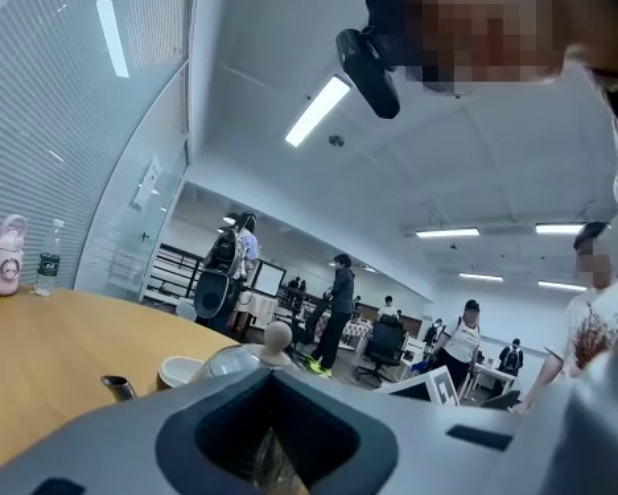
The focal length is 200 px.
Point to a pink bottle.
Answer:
[3,258]

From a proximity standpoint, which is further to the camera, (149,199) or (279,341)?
(149,199)

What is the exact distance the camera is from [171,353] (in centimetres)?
39.7

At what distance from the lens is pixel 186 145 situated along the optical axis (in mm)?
2209

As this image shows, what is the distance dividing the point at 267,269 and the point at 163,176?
1.765 metres

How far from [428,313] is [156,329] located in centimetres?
663.5

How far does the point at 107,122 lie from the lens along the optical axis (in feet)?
2.023

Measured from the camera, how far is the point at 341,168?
408.7 centimetres

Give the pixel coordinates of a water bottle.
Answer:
(48, 268)

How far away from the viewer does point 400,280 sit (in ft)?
18.000

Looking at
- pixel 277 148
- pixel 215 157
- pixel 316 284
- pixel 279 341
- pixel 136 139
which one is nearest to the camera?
pixel 279 341

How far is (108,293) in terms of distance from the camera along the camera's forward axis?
3.967ft

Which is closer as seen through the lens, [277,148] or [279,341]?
[279,341]

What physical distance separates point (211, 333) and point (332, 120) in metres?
3.458

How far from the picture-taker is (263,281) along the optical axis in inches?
105.04

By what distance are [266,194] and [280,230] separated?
1.651m

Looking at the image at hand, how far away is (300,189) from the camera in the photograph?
3.996 m

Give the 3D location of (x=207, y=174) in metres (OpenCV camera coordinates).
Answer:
(-1.649, -1.279, 3.044)

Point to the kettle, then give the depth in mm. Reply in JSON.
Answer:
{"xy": [242, 362], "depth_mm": 129}

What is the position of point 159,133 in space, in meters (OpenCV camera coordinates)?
(-1.183, -1.004, 1.287)
